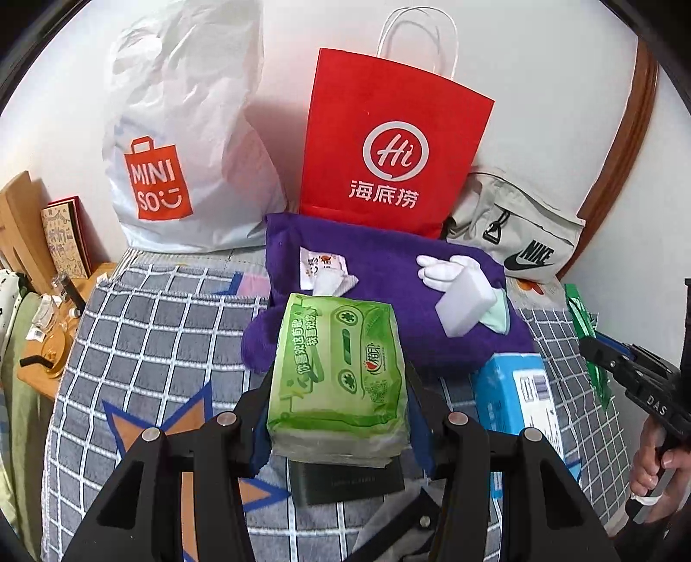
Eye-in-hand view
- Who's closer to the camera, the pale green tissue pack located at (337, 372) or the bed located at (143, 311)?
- the pale green tissue pack
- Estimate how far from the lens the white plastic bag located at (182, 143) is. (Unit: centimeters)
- 18.4 centimeters
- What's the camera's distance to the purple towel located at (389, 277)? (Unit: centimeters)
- 36.0 centimeters
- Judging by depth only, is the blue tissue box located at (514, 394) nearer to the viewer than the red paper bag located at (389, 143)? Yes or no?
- yes
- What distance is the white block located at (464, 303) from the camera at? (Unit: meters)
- 0.284 meters
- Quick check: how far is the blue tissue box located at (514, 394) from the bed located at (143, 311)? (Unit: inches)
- 16.5 inches
